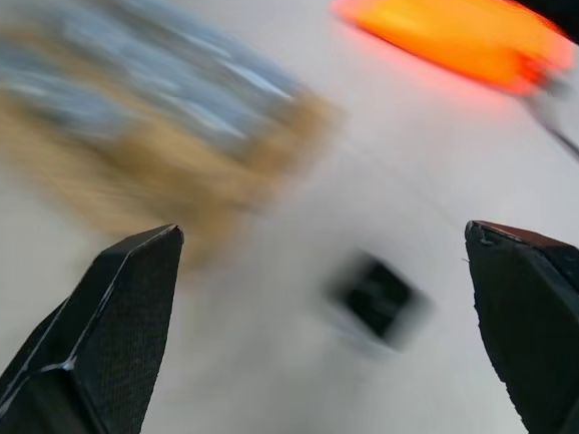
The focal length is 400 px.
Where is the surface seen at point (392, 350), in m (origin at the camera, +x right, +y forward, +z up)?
(0.052, 0.202, -0.067)

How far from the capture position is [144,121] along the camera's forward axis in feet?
0.694

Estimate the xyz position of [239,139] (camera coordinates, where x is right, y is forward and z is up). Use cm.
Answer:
(-2.7, 21.4, 4.2)

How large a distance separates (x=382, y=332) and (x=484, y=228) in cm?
13.0

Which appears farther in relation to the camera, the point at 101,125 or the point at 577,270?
the point at 101,125

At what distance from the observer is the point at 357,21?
14.87 inches

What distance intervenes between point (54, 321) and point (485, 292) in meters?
0.084

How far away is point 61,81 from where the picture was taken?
0.687 feet

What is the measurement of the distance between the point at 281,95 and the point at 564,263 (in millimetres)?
201

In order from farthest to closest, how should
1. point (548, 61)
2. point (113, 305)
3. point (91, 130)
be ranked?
point (548, 61) > point (91, 130) > point (113, 305)

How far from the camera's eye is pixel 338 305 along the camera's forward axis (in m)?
0.218

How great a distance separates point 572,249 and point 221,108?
18.6 centimetres

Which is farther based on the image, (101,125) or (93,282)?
(101,125)

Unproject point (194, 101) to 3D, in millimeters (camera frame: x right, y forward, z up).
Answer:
(-53, 219, 64)

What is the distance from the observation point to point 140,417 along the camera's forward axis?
7.2 centimetres

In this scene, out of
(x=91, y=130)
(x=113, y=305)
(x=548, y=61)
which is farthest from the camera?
(x=548, y=61)

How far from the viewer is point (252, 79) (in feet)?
0.809

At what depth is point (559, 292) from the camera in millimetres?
65

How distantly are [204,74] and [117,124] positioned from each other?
6.7 cm

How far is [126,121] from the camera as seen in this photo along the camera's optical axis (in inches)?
8.27

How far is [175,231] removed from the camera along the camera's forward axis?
97 mm

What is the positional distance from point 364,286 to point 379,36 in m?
0.268
